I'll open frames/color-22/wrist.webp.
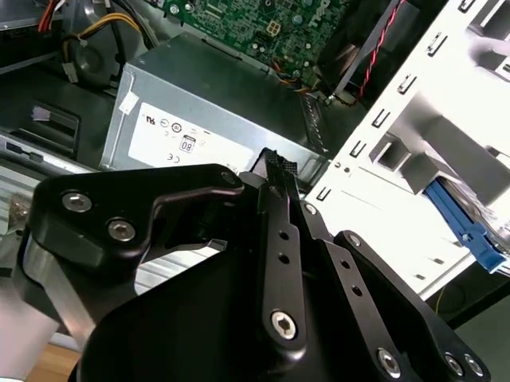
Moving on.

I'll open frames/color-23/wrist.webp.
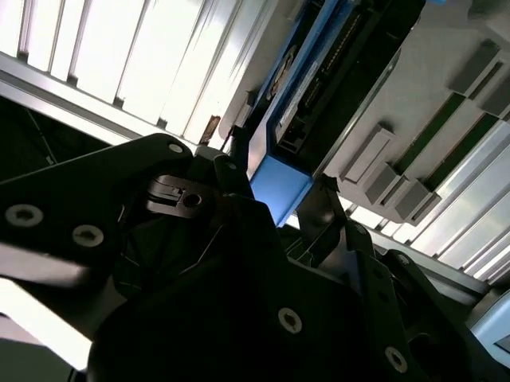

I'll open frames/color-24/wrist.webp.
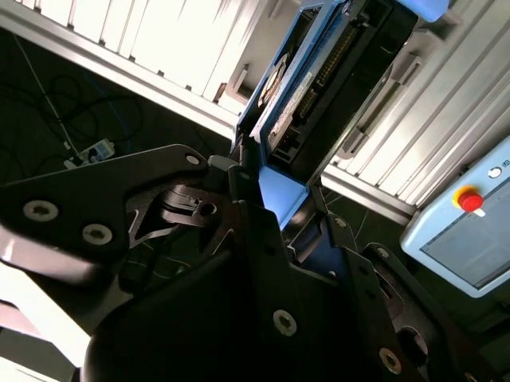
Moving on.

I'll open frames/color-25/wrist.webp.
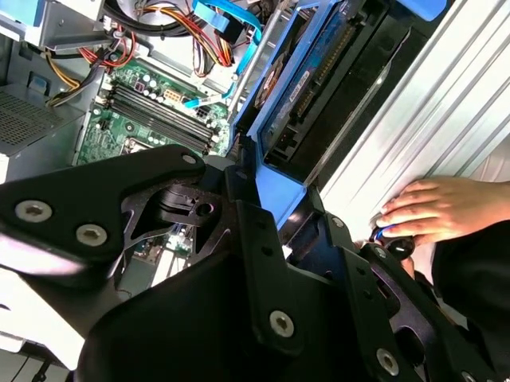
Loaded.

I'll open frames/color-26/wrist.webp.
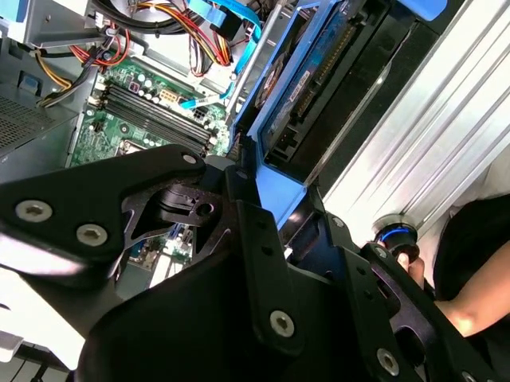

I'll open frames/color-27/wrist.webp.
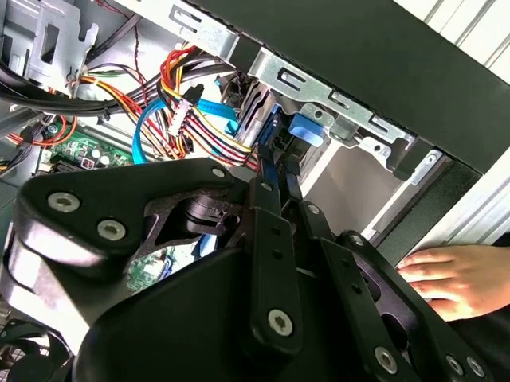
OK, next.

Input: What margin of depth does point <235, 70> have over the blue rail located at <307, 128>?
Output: Around 7.2 cm deeper.
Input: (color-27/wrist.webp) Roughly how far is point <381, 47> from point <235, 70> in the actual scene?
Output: 12.1 cm
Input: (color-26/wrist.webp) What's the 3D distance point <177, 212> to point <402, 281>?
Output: roughly 7.9 cm
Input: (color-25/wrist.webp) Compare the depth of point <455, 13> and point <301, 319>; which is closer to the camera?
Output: Point <301, 319> is in front.
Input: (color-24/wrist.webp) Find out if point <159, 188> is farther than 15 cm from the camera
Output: no
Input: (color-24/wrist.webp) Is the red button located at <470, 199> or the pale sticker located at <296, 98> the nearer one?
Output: The pale sticker.
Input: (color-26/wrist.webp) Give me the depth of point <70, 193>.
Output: Approximately 7.1 cm.
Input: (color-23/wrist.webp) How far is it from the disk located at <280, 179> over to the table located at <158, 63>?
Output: Approximately 18.3 cm.
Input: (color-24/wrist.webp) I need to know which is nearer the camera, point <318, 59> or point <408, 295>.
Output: I'd say point <408, 295>.
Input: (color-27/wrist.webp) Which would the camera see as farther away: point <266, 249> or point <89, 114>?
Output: That would be point <89, 114>.
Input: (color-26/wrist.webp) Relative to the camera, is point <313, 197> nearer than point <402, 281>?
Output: no
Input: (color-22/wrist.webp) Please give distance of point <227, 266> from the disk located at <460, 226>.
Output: Roughly 29.0 cm in a straight line.
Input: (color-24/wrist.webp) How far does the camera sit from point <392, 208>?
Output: I'd say 51.4 cm.
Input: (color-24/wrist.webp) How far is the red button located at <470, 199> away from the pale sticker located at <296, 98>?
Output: Straight line: 42.5 cm.
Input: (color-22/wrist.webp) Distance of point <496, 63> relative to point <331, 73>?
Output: Roughly 18.6 cm in a straight line.
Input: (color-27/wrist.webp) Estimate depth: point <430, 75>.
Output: It's 12.9 cm away.
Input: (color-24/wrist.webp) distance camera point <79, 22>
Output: 38.5 cm from the camera.
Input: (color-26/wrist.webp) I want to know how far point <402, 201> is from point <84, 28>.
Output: The distance is about 45.3 cm.
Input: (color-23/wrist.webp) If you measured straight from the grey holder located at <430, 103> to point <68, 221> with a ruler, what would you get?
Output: Roughly 27.7 cm in a straight line.
